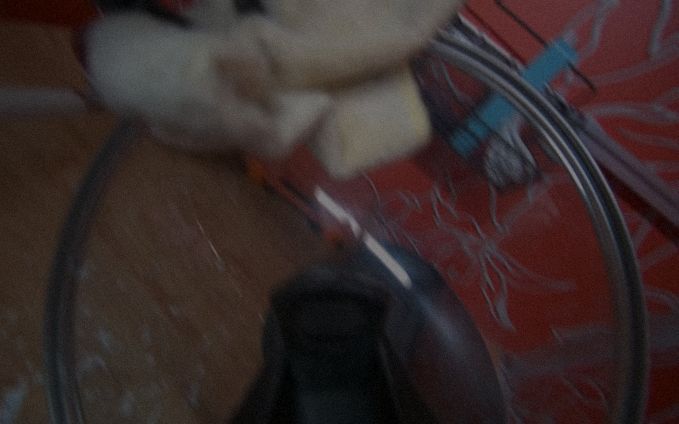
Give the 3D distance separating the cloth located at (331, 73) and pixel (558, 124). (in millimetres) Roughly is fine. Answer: About 123mm.
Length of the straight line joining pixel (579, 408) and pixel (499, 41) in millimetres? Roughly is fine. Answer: About 644mm.
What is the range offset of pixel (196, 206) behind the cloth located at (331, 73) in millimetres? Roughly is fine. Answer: About 294mm.
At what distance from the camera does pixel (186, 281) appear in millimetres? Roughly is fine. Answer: About 315mm.
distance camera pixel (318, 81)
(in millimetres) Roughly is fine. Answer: About 94mm.
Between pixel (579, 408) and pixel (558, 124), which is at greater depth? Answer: Pixel (579, 408).
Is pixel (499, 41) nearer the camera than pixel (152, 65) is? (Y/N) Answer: N.
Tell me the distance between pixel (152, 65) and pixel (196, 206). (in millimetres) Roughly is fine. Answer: About 382mm.
